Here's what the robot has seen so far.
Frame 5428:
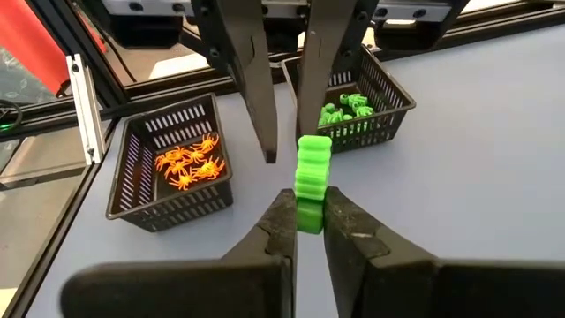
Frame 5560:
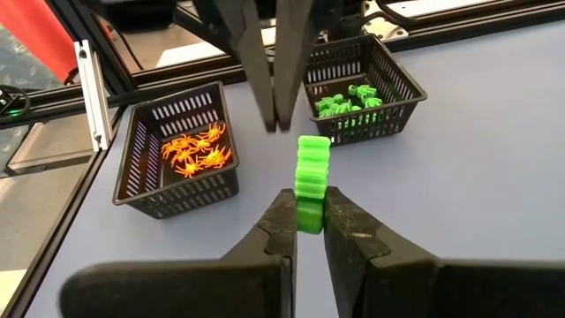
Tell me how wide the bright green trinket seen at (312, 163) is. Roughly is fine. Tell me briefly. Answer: Maybe 1 centimeter.
